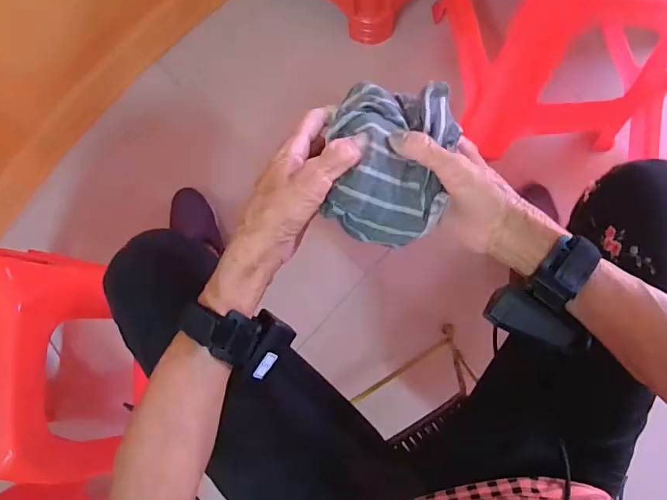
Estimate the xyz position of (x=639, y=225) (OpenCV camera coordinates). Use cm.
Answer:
(26.6, -2.0, 35.9)

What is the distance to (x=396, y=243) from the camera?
0.367 meters

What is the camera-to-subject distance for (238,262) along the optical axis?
32.8cm

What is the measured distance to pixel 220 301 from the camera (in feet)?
1.077

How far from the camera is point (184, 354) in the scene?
1.042 ft

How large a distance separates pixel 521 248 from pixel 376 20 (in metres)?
0.716

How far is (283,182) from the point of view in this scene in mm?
336

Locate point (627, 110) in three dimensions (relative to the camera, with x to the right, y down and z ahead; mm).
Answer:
(517, -252, 717)

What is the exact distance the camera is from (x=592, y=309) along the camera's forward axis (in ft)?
1.070

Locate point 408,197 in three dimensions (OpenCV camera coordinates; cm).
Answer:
(5.4, -3.8, 34.7)

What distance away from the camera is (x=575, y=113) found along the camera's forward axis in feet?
2.375

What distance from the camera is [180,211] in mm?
871

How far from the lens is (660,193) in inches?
13.78
